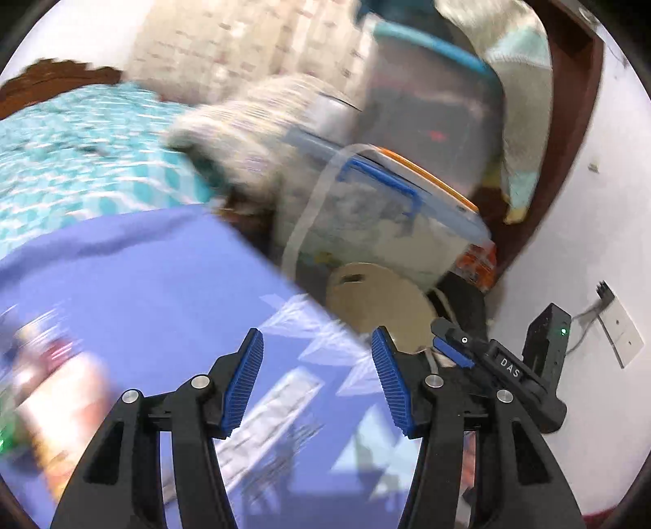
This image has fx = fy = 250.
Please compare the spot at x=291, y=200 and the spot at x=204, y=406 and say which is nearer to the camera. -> the spot at x=204, y=406
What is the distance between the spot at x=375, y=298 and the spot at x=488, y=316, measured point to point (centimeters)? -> roughly 87.5 cm
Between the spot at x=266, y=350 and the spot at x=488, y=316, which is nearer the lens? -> the spot at x=266, y=350
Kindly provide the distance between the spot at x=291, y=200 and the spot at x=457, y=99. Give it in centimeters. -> roughly 42.2 cm
